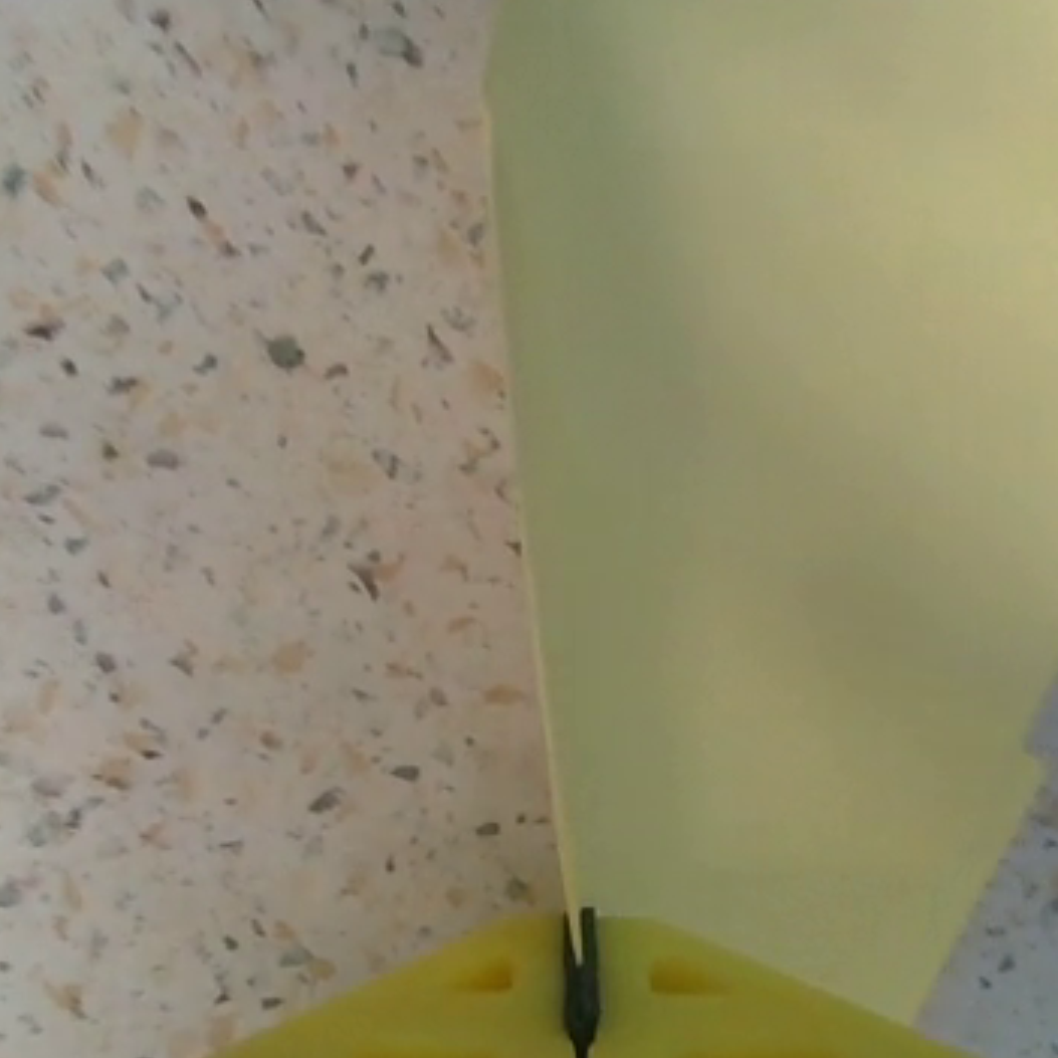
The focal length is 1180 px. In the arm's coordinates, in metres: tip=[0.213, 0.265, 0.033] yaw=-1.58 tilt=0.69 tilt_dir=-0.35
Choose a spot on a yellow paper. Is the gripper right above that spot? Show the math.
Yellow paper: at (896, 119)
Going straight down, the gripper lands at: (516, 939)
Error right in the picture ≈ 0.046 m
Error up in the picture ≈ 0.092 m
Picture right, in the arm's axes = (cos(yaw), sin(yaw)) = (cos(-1.58), sin(-1.58)) = (-0.009, -1.000)
Picture up, in the arm's axes = (-sin(yaw), cos(yaw)) = (1.000, -0.009)
Move = error right · picture right + error up · picture up = 0.046 · (-0.009, -1.000) + 0.092 · (1.000, -0.009) = (0.092, -0.047) m
Goal = tip + move = (0.213, 0.265) + (0.092, -0.047) = (0.305, 0.218) m
Length of the move = √(0.092² + (-0.047)²) = 0.103 m
Lined up (within 0.02 m)? 0.103 ≥ 0.02, so no
